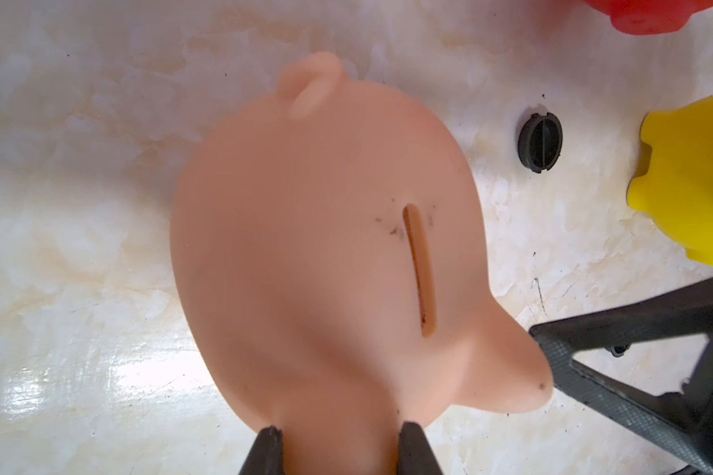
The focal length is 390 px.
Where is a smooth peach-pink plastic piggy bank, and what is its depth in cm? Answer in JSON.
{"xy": [352, 328], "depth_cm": 8.8}
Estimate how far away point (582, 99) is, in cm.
26.2
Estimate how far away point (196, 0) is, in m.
0.147
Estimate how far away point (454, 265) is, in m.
0.099
